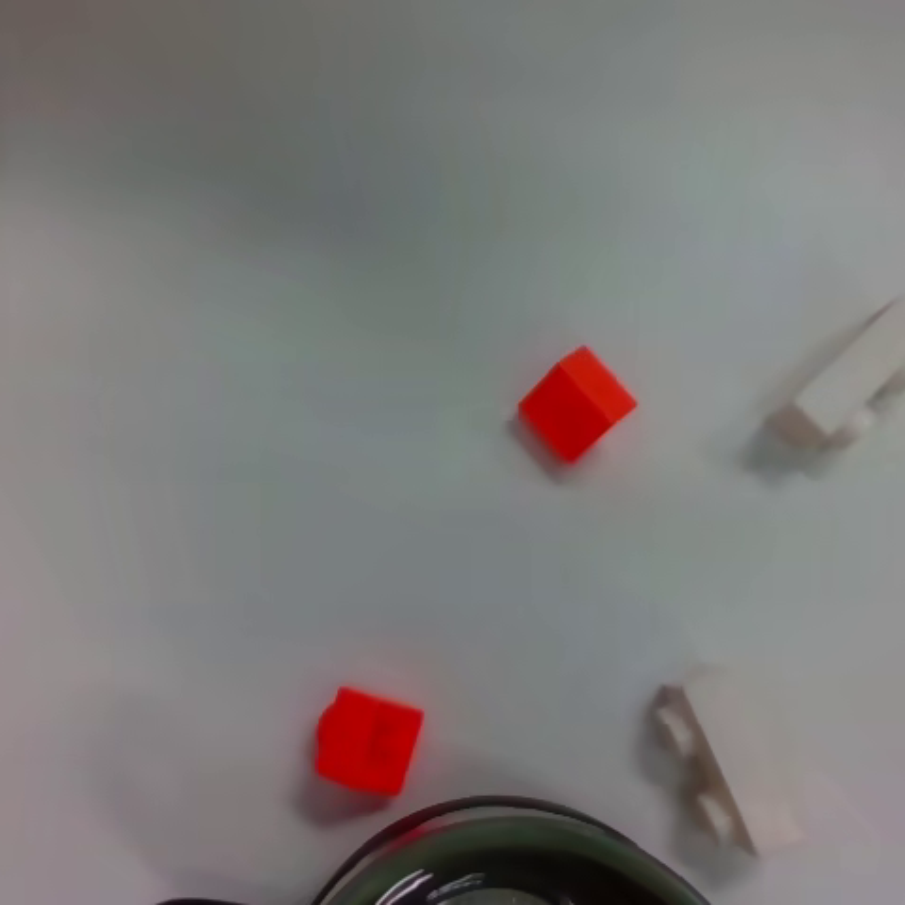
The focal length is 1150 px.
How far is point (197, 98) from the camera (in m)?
0.234
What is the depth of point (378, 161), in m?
0.233
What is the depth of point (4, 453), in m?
0.221
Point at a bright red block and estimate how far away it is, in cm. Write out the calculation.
Position in the image: (579, 400)
Endpoints: (540, 436), (610, 373)
Size in the image = √((610 - 540)² + (436 - 373)²) = 94 px
Physical size ≈ 1.8 cm
Distance from the camera = focal length · physical size / size in the image = 1150 · 1.8 / 94 = 22.0 cm
